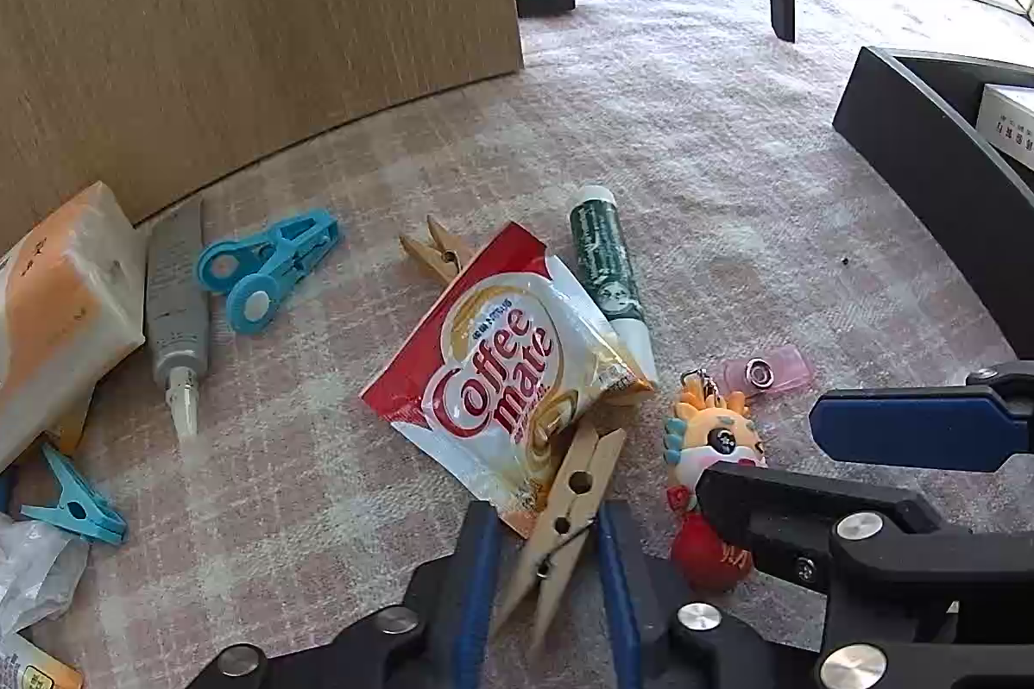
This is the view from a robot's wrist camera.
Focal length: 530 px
If the Coffee mate sachet @ (507, 381) and the dragon keychain were packed in a box in reverse order from how the photo shows them, which side would the Coffee mate sachet @ (507, 381) be on, left or right?
right
The dragon keychain sits toward which compass direction, west or east, if this photo was taken with the camera level and looking south?
west
Which of the image's two halves, left or right, should you print if you want the small pink tag @ (761, 370) in the print?
right
Counting items across the picture from one side, which side, right or left, should you count from for the wooden clothespin to be counted before the small pink tag @ (761, 370)?
left
